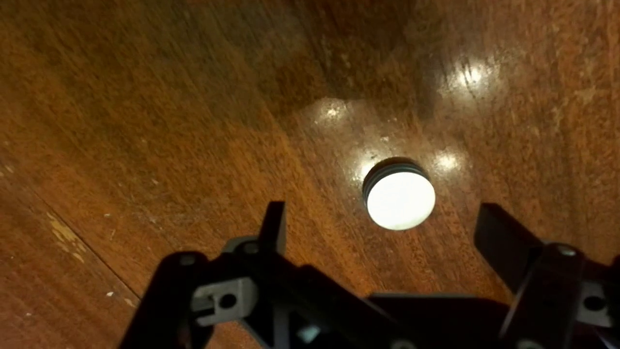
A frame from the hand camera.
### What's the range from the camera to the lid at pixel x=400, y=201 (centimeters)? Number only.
21.6

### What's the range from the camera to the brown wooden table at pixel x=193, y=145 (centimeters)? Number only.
21.1

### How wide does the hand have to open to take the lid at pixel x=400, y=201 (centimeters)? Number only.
4.1

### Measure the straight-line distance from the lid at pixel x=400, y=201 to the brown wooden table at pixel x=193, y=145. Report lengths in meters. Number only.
0.129

